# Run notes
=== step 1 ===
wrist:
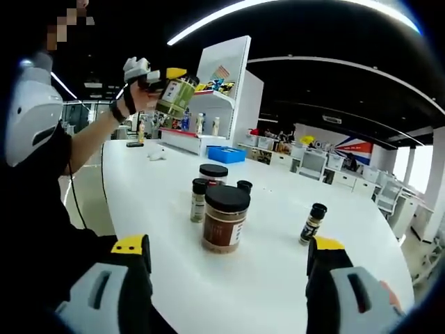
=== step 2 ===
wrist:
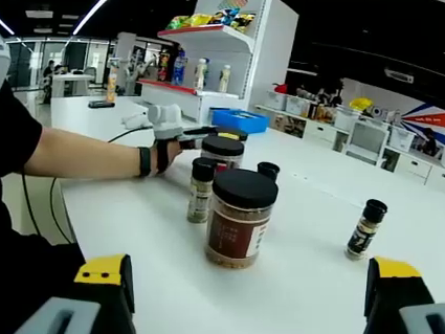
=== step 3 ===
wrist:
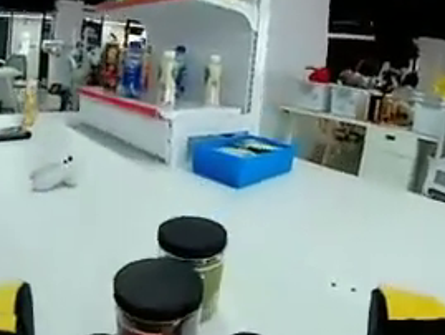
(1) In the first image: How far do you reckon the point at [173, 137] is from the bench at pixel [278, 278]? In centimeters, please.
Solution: 141.3
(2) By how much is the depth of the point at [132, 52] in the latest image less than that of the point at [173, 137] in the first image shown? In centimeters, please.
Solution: 17.8
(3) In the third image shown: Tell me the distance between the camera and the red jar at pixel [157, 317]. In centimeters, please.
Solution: 28.0
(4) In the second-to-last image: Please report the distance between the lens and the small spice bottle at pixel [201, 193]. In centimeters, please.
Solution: 36.2
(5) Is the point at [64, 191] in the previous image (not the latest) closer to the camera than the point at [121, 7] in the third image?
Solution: yes
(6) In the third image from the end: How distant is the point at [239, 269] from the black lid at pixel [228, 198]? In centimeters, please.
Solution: 14.0
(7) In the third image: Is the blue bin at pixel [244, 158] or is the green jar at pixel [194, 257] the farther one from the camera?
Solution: blue bin
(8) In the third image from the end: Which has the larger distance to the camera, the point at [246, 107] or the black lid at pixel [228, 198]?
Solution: point at [246, 107]
